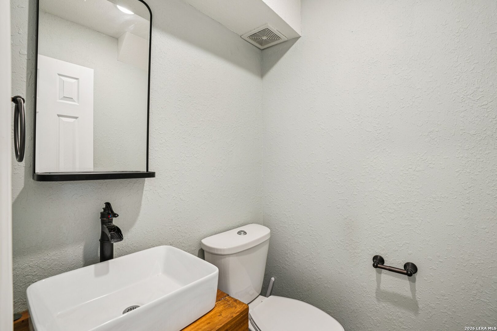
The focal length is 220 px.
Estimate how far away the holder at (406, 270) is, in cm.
118.8
